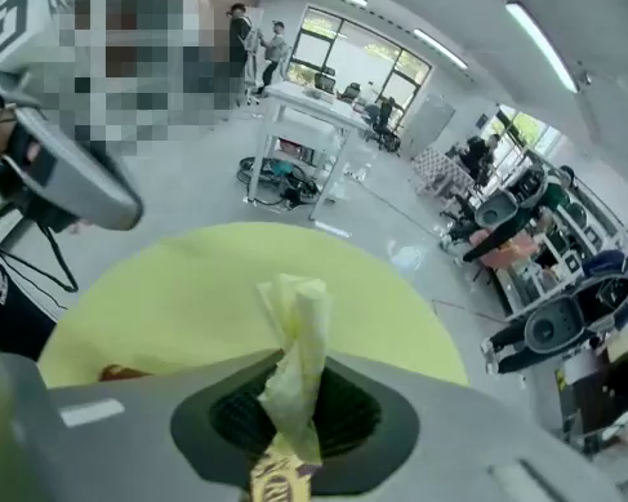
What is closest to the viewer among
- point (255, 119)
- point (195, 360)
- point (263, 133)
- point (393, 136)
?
point (195, 360)

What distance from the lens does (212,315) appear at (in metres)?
0.195

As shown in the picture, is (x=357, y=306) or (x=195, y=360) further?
(x=357, y=306)

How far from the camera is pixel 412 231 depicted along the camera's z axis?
210.0 cm

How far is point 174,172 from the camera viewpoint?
4.321 ft

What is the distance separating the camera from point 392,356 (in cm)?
24.7

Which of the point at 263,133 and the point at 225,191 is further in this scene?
the point at 225,191

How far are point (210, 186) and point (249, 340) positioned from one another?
1.518m

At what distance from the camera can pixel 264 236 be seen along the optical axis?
289 mm

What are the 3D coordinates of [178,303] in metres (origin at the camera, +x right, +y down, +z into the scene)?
(-0.153, 0.060, 0.187)

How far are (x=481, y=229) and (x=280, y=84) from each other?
2756 millimetres

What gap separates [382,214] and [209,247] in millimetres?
2063

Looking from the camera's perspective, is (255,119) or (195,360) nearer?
(195,360)

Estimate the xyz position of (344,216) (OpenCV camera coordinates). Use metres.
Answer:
(0.285, -0.320, 1.760)

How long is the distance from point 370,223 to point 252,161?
124.2 cm

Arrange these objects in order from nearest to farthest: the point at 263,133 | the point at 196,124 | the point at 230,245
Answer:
the point at 230,245, the point at 263,133, the point at 196,124

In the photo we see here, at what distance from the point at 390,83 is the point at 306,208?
508.2 centimetres

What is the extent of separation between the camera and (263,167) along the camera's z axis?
1564 millimetres

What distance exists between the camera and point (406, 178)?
131.57 inches

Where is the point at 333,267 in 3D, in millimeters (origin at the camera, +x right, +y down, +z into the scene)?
(31, 26, 305)

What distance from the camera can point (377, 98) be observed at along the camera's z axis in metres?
4.135

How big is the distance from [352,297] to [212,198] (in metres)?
1.385

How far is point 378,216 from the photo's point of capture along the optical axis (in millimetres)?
2006
